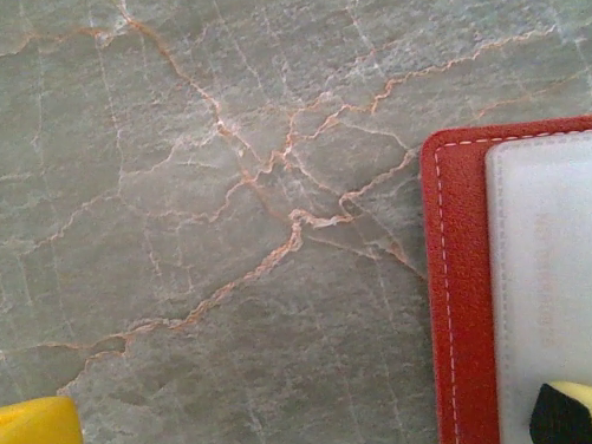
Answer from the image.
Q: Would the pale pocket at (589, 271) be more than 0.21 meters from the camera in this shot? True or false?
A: false
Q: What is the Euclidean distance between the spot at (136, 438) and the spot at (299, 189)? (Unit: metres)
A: 0.077 meters
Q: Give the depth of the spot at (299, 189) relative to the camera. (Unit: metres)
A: 0.109 meters
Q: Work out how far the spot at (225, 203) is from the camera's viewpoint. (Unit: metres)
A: 0.112 meters
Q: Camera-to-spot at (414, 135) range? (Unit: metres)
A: 0.104 meters
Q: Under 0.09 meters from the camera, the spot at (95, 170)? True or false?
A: false
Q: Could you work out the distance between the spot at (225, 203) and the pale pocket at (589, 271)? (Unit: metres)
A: 0.080 meters
